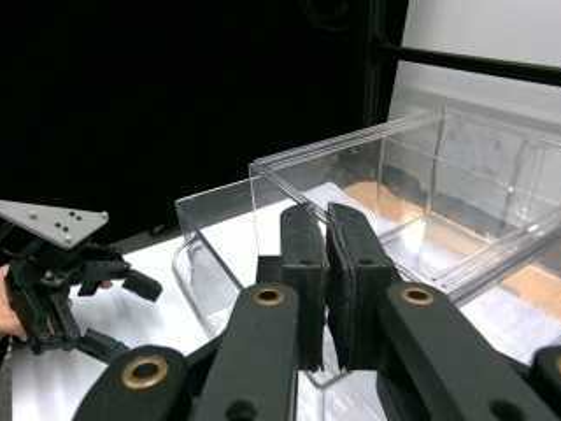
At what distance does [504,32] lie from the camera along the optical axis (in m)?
1.22

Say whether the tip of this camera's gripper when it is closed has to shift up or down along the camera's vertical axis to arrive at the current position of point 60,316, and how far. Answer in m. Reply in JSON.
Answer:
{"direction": "down", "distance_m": 0.086}

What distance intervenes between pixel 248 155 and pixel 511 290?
1243 mm

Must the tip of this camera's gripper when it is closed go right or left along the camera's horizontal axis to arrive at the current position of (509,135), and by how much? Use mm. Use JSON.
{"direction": "right", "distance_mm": 160}

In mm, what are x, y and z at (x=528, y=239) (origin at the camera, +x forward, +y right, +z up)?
(161, 106, -12)

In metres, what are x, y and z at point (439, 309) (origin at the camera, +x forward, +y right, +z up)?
(0.065, 0.027, -0.017)

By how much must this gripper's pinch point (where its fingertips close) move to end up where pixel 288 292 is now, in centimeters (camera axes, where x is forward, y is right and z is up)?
(-4.1, -0.9, -0.9)

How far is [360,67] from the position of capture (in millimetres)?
1326

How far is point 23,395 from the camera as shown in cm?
36.0

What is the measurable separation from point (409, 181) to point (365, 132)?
2.92 inches

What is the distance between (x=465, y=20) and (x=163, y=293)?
1.37 m

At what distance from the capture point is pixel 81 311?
45.1cm

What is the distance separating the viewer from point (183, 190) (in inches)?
51.79

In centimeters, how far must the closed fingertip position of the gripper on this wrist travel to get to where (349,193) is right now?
18.3

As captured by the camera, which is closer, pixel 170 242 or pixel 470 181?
pixel 470 181

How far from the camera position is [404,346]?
2.41 inches

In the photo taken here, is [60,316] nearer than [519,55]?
Yes

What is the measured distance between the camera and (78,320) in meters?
0.44

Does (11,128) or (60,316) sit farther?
(11,128)

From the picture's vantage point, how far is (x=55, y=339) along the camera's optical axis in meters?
0.32

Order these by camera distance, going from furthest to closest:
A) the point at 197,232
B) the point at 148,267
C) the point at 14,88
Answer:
the point at 14,88 → the point at 148,267 → the point at 197,232

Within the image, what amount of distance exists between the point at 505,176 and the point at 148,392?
1.003ft

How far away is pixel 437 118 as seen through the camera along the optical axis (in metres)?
0.31

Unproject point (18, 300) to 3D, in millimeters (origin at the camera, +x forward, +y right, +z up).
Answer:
(331, -227, -78)

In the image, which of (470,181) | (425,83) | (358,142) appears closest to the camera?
(358,142)

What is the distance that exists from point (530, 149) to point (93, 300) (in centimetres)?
47.7

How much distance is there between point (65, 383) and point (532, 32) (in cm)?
145.8
